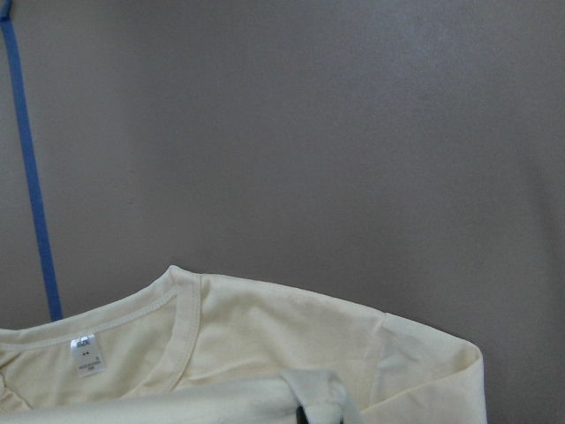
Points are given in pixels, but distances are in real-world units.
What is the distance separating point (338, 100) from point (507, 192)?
10.9 centimetres

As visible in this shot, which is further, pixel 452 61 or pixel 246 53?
pixel 246 53

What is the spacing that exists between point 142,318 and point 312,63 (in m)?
0.20

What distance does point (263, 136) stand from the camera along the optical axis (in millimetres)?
258

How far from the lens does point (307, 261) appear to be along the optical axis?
250 millimetres

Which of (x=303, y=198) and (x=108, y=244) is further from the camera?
(x=108, y=244)

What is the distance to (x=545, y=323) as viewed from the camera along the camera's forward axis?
0.723 feet

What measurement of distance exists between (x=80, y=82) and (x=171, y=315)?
176 millimetres

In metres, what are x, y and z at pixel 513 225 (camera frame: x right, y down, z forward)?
(0.127, 0.008, 0.225)

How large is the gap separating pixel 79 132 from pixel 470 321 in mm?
283

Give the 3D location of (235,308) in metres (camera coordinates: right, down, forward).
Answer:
(-0.030, 0.062, 0.256)

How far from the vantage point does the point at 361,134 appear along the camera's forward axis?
0.24 metres

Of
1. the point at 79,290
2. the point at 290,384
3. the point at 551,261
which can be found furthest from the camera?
the point at 79,290

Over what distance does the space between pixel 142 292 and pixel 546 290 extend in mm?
241

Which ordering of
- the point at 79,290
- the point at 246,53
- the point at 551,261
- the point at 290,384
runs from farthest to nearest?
the point at 79,290 > the point at 246,53 > the point at 551,261 > the point at 290,384

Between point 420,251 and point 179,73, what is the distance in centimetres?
19.1

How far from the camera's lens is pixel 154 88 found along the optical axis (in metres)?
0.28

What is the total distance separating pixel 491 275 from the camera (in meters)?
0.23

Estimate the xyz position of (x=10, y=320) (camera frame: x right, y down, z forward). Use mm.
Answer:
(-198, 79, 295)

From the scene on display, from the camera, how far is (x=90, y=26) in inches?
11.35

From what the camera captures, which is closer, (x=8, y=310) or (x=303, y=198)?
(x=303, y=198)

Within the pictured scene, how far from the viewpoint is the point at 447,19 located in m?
0.23

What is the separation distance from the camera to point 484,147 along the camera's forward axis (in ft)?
0.75
